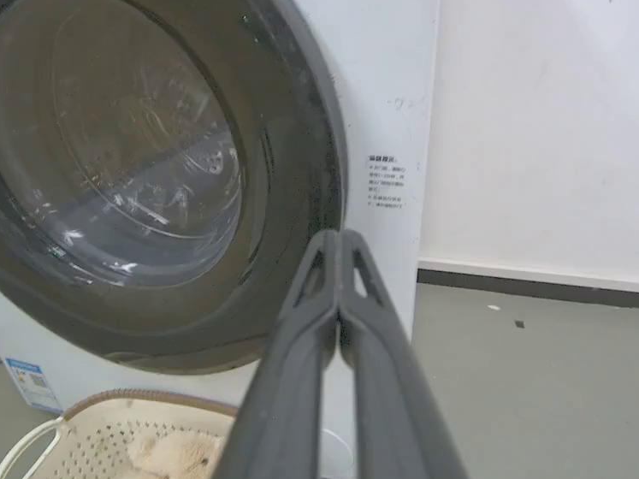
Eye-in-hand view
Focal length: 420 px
ok so pixel <279, 43> and the door at <103, 146>, which one is further away from the camera in this shot the door at <103, 146>
What's the depth of pixel <492, 314> in this frame? about 924 mm
From the viewpoint of this shot, is pixel <482, 163> under 1500 mm away? yes
Which has the larger distance to the camera, pixel <118, 197> or pixel <522, 88>? pixel <522, 88>
